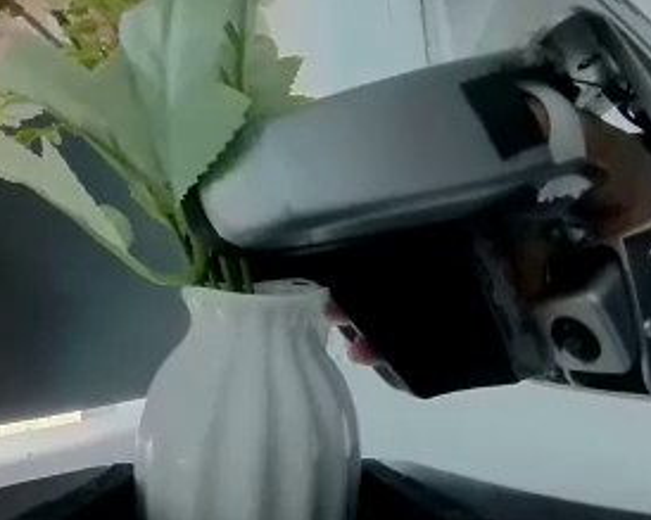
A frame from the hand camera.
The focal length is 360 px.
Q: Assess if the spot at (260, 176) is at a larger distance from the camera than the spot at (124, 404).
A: No.
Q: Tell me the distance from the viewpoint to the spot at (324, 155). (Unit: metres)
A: 0.069 m.
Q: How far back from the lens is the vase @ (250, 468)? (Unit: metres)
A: 0.061 m.
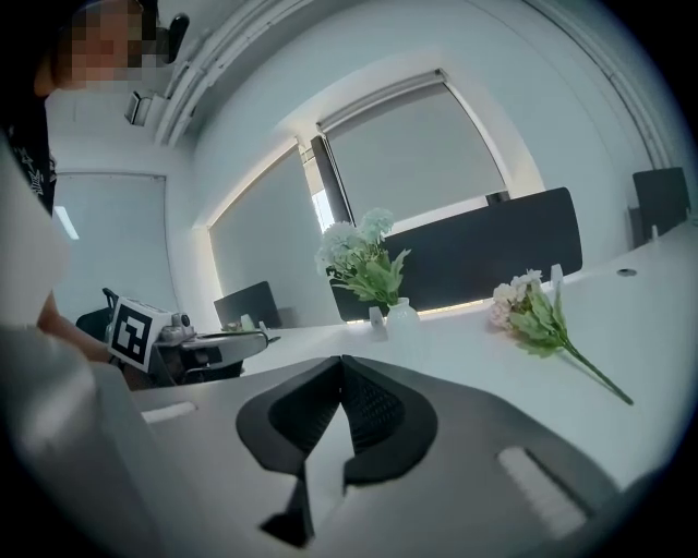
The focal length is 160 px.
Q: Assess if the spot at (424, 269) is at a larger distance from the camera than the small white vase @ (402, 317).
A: Yes.
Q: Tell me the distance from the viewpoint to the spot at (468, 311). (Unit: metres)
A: 0.378 m.
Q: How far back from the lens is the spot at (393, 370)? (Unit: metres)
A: 0.084 m.
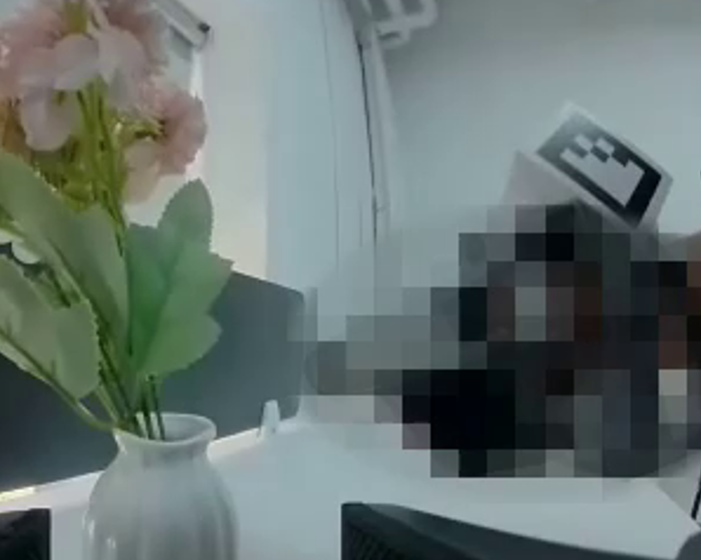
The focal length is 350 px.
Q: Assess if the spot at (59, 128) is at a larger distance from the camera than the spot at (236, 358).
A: No.
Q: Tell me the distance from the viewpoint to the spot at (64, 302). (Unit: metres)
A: 0.076 m.
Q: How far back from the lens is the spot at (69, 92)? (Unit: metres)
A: 0.075 m.
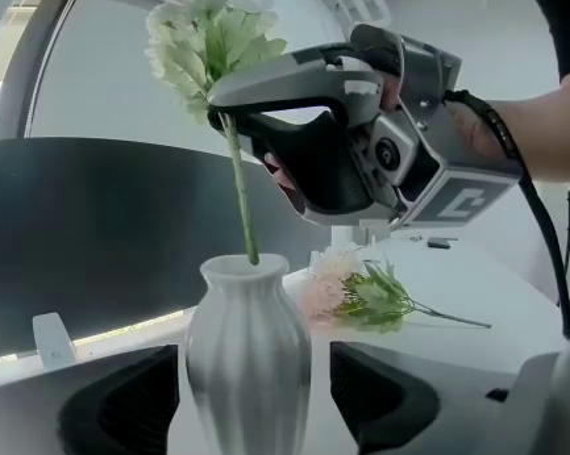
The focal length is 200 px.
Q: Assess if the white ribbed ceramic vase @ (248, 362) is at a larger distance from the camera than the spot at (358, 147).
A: No.
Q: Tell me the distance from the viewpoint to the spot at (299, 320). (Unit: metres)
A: 0.059 m.
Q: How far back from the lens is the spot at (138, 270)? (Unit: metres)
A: 0.198 m.
